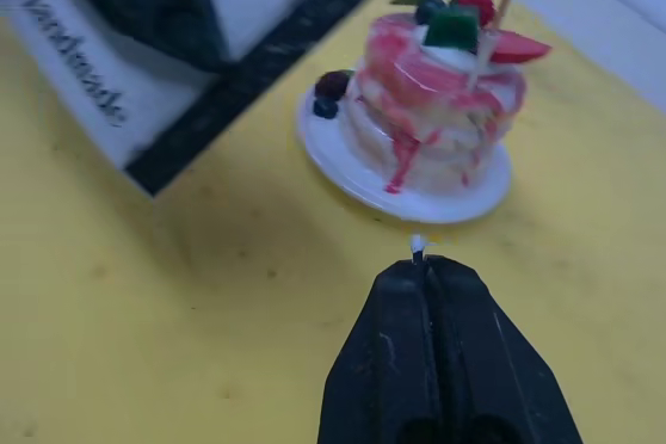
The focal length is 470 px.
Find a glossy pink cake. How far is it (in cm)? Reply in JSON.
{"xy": [425, 131], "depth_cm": 20.6}
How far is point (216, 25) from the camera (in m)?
0.116
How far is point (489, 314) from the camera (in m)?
0.072
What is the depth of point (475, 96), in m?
0.198
